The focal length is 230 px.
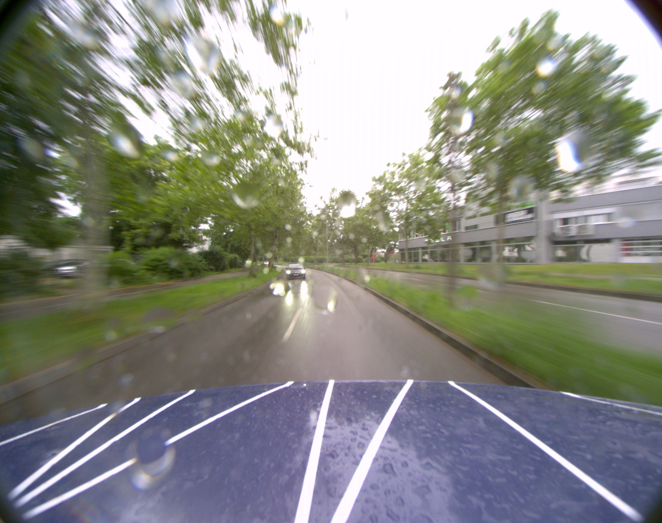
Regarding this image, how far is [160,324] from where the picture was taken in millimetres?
6097

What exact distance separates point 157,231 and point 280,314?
2342cm

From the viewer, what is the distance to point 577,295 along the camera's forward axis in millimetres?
9240

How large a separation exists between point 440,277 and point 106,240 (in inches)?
1282

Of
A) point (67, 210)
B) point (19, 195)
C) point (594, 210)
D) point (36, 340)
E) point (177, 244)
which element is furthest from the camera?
point (594, 210)

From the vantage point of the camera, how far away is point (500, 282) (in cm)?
1352

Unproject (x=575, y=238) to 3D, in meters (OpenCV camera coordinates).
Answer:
(30.09, -3.21, 28.80)

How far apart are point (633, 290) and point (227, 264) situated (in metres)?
37.6

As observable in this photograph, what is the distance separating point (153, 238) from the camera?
24.4 m

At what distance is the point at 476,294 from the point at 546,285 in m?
3.66

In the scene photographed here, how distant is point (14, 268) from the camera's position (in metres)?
9.97

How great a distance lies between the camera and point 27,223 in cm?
1123

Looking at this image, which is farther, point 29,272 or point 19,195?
point 29,272

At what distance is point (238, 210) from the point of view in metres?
16.8

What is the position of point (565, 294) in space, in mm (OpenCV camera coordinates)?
(9617, 1259, 9574)

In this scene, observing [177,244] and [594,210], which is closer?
[177,244]

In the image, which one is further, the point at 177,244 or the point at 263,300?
the point at 177,244

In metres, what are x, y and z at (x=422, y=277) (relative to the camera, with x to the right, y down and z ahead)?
(7.78, 1.13, 20.12)

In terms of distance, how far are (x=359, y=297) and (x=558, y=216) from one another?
34.9m

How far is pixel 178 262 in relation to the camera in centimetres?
2024

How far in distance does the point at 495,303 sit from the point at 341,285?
9.00 m

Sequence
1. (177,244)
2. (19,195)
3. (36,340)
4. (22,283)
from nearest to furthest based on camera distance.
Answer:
(36,340), (19,195), (22,283), (177,244)

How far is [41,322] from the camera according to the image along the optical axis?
20.1 feet
